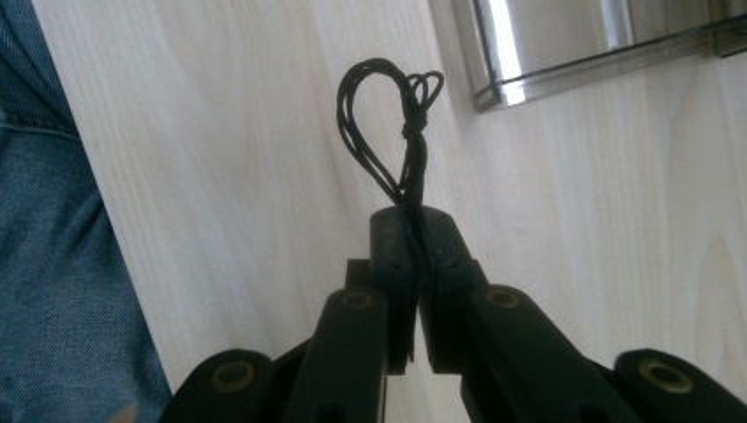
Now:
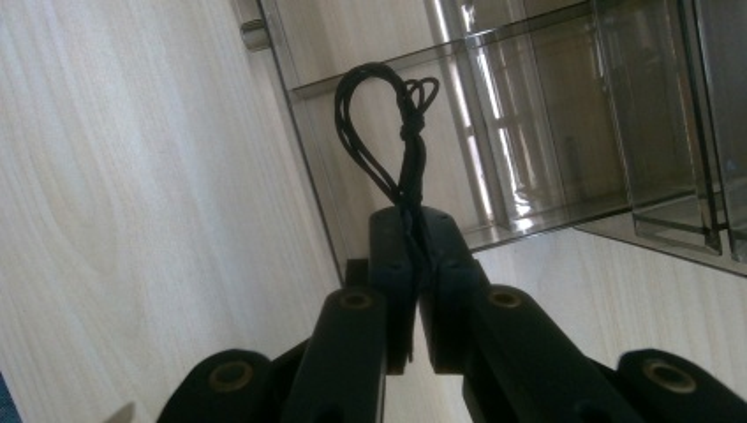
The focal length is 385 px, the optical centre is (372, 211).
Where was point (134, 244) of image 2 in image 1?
[248, 71]
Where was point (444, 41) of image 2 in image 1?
out of view
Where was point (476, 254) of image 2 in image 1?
[608, 88]
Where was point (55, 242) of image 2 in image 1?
[166, 68]
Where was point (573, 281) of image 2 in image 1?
[710, 119]
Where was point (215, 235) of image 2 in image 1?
[335, 62]
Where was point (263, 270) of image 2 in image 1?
[383, 102]
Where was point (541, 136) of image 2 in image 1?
out of view
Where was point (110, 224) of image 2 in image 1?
[223, 49]
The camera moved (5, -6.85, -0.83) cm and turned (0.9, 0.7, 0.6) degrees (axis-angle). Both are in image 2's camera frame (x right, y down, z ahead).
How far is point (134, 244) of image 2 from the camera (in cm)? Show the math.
Match in image 1: (248, 71)
Lens distortion: small
Corrected for the turn = (248, 71) rotated by (-0.9, -0.7, -0.6) degrees = (242, 79)
Shift in y = 79 − 244 = -165 px
Pixels from centre = 79 − 211 = -132 px
Depth = (focal length × move down − pixels from centre × move ahead) ÷ shift = (385 × (-6.85) − (-132) × (-0.83)) ÷ (-165) = (-2637.25 − 109.56) ÷ (-165) = -2746.81 ÷ (-165) = 16.6 cm
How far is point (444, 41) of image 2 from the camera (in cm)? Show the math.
Match in image 1: out of view, so can't triangulate
Depth by eye ≈ 15.3 cm
